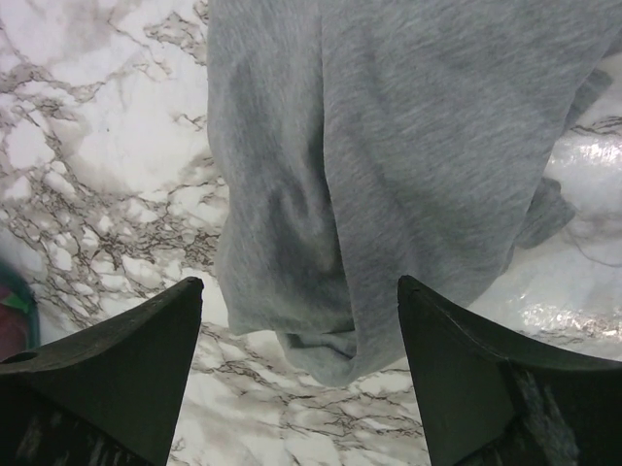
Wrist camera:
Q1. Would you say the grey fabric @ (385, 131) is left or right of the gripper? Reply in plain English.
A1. Going by the photo, right.

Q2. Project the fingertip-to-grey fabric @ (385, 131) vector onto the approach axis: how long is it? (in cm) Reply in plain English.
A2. 4.7 centimeters.

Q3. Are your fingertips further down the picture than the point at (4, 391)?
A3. No.

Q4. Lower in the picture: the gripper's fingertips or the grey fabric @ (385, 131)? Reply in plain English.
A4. In the picture, the gripper's fingertips appear lower than the grey fabric @ (385, 131).

